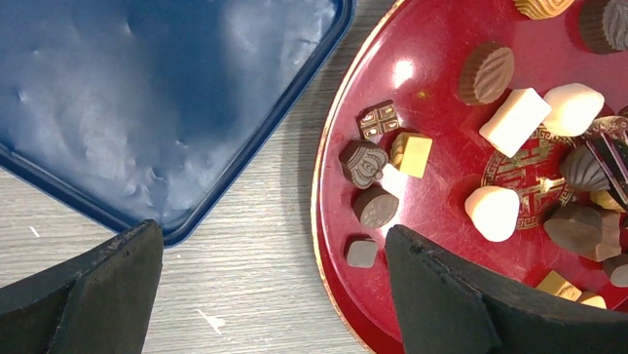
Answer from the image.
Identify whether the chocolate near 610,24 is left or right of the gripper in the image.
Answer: Right, as far as I can tell.
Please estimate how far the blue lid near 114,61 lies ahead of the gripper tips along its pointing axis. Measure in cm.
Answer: About 10.5 centimeters along the axis.
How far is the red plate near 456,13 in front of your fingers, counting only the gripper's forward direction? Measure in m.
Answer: Approx. 0.140 meters.
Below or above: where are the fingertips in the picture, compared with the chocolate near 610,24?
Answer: The fingertips appear below the chocolate near 610,24 in the picture.
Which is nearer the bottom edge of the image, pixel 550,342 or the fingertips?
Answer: Pixel 550,342 is nearer the bottom of the image than the fingertips.
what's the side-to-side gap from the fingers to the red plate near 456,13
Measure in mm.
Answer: It's 102 millimeters to the right.
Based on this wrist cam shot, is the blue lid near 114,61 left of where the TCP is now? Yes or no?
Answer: yes
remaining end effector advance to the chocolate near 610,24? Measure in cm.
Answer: Looks like 13.6 centimeters.
